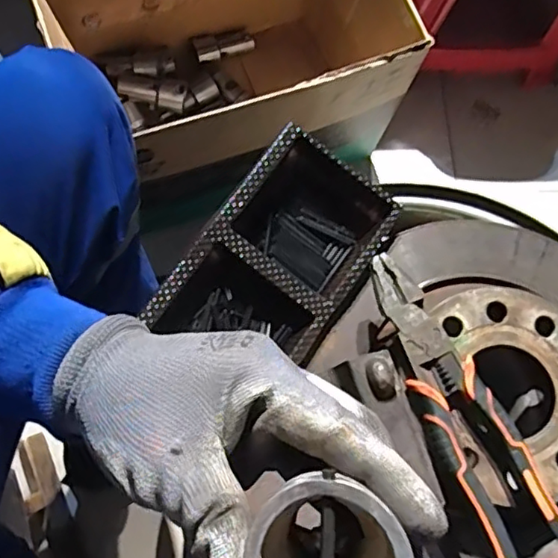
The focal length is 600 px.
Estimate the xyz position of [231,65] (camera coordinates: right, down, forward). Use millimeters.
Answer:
(-69, -308, 845)

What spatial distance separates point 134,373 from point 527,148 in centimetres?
80.3

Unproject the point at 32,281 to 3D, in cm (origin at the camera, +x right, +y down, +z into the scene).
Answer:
(-11.4, 0.1, 26.8)

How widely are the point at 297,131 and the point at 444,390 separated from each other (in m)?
0.22

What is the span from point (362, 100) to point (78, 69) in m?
0.35

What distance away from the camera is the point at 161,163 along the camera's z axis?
2.083ft

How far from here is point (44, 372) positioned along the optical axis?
24.5 cm

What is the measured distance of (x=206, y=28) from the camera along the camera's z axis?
2.713ft

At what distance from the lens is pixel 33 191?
0.38 meters

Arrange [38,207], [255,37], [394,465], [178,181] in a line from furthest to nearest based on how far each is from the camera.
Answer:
[255,37] > [178,181] > [38,207] > [394,465]

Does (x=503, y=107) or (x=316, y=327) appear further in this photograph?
(x=503, y=107)

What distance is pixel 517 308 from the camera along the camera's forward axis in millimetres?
444

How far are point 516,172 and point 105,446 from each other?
2.608 feet

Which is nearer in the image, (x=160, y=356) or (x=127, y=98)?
(x=160, y=356)

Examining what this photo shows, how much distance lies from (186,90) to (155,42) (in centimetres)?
8.4

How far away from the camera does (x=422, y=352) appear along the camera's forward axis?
0.42 metres

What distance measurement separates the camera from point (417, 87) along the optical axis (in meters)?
0.85

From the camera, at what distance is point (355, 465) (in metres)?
0.20

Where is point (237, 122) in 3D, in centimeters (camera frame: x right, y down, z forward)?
(-4.3, -16.1, 60.4)

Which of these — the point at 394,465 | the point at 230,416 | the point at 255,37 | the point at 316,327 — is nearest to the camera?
the point at 394,465

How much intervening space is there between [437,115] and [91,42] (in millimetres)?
491

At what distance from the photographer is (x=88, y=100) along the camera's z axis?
1.294 ft

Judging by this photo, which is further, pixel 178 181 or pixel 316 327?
pixel 178 181
